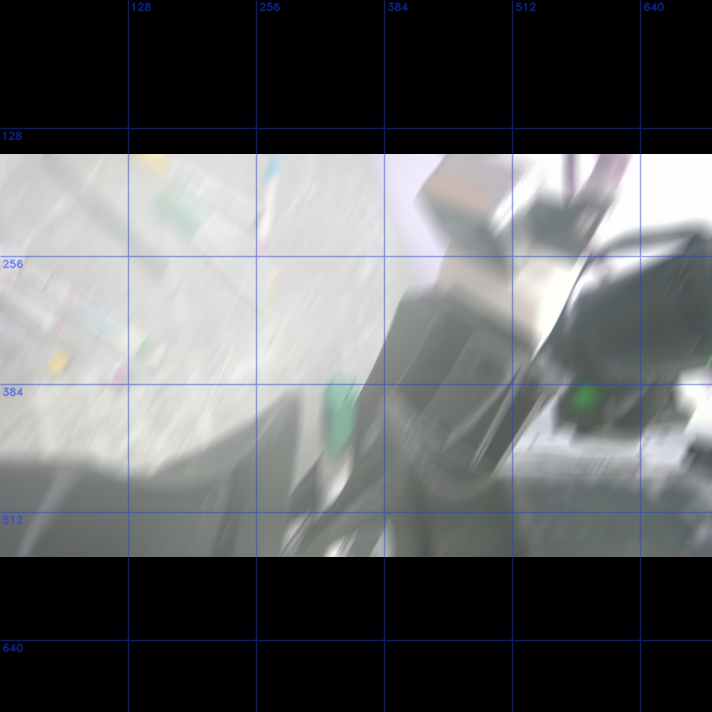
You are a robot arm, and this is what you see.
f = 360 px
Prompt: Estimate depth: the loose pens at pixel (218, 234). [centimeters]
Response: Estimated at 35.0cm.

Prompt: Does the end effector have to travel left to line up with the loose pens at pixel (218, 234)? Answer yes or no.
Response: Yes.

